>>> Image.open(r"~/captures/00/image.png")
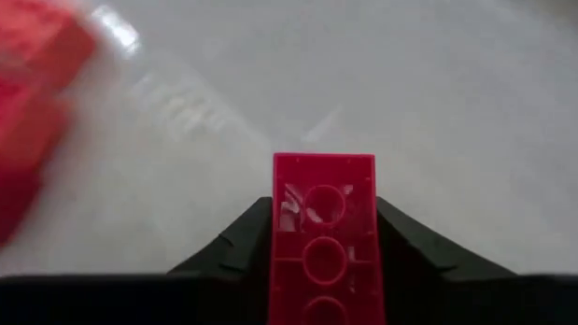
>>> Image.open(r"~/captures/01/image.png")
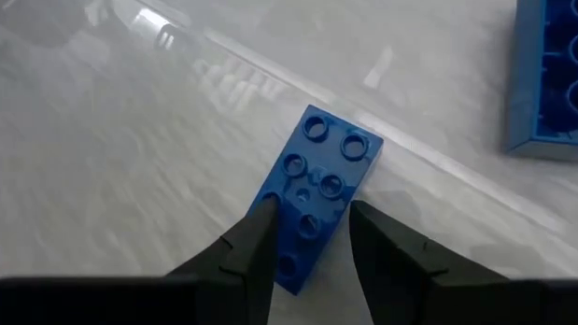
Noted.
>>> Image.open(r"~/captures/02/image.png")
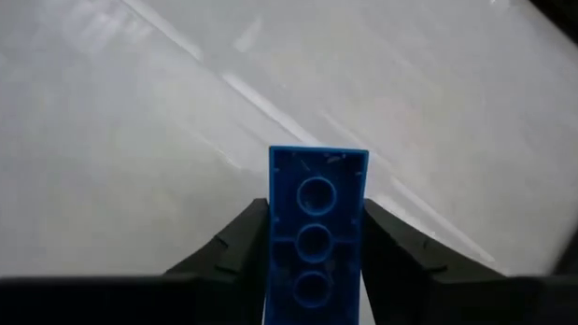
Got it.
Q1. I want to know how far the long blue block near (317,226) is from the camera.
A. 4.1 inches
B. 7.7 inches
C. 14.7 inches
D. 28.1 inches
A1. A.

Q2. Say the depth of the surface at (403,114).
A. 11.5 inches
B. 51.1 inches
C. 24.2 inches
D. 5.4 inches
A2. A.

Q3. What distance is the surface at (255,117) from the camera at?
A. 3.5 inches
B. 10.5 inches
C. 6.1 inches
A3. B.

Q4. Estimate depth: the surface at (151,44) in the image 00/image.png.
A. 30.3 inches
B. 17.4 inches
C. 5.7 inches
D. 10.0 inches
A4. C.

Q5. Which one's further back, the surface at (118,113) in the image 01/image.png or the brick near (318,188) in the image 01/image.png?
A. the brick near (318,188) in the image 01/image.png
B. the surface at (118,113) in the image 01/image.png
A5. B.

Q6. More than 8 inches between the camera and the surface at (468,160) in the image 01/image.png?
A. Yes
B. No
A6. B.

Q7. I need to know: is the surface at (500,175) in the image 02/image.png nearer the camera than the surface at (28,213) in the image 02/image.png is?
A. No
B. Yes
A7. A.

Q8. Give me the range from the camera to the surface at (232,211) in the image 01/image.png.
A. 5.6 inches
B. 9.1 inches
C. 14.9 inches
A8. A.

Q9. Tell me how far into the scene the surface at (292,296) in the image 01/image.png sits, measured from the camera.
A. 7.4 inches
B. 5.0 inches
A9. B.

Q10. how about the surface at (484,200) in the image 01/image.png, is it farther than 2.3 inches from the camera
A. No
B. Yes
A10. B.

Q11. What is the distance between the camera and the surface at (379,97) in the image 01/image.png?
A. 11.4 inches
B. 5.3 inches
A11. B.

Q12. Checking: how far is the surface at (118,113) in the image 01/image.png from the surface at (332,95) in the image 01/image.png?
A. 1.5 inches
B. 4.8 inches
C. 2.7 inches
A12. B.

